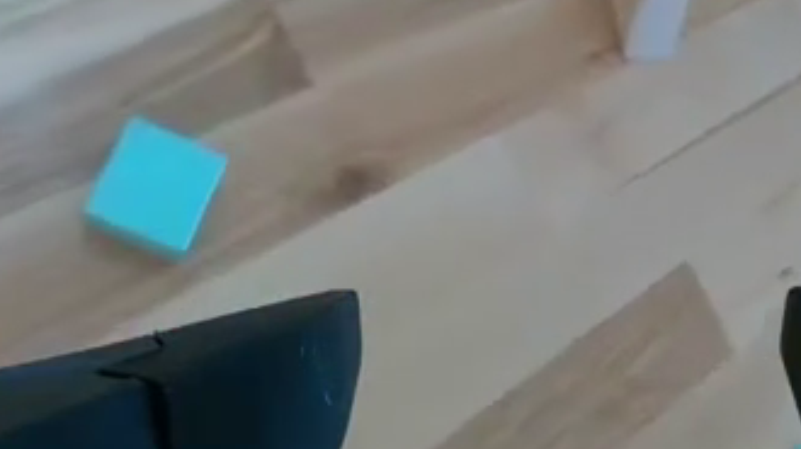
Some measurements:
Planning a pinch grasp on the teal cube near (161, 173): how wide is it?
Close to 1.1 inches.
